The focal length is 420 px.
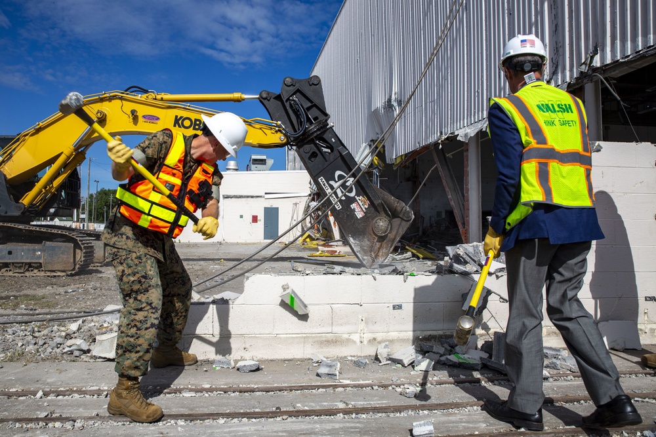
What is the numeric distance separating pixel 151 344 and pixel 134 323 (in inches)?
6.4

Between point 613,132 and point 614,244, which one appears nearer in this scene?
point 614,244

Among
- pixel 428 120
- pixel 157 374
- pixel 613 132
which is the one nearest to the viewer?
pixel 157 374

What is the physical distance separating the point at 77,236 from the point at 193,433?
25.7 feet

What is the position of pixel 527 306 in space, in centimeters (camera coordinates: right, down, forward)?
(108, 47, 225)

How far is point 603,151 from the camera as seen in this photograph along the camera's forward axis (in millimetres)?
3703

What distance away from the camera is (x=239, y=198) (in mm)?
21641

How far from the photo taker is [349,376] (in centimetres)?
309

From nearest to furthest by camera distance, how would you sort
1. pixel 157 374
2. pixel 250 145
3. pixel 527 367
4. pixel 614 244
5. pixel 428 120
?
pixel 527 367, pixel 157 374, pixel 614 244, pixel 250 145, pixel 428 120

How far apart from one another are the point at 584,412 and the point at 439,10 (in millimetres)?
8365

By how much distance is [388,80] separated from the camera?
459 inches

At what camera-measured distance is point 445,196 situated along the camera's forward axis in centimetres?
1678

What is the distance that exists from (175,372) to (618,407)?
9.10 feet

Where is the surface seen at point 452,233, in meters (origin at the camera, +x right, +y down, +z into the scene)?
(4.33, 0.53, 14.51)

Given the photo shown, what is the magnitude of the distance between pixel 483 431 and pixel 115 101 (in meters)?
7.95

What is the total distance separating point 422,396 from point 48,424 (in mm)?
2189

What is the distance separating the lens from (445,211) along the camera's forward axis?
16531 mm

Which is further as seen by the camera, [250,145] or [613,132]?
[613,132]

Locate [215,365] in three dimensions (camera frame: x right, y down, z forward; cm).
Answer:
(-87, 114, 322)

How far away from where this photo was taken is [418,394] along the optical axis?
2.74m

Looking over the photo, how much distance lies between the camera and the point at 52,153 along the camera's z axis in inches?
308

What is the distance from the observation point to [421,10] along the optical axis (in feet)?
31.2
